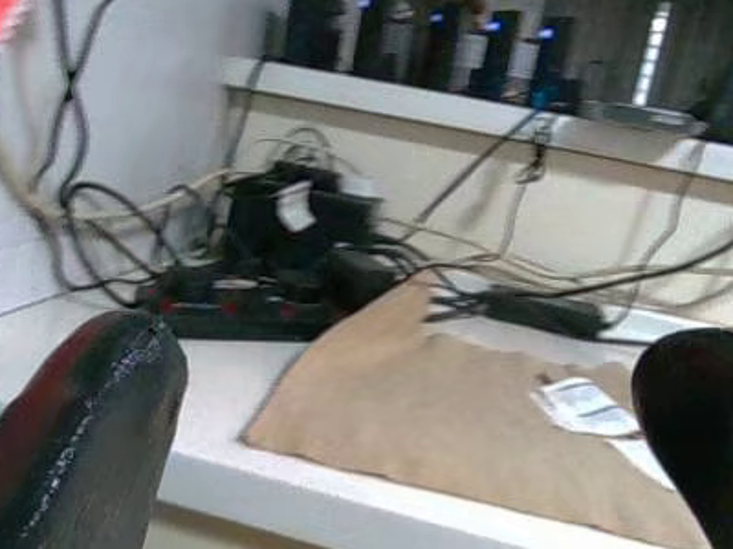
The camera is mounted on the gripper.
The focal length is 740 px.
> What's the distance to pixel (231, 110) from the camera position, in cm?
Approximately 91.4 cm.
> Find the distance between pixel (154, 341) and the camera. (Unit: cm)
Approximately 8.9 cm.
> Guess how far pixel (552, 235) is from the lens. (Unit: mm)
Approximately 868 mm.
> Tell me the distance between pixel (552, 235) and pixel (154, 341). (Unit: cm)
Approximately 81.7 cm.
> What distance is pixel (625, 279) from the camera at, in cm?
Approximately 85.5 cm.
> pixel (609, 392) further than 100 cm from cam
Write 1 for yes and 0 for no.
0
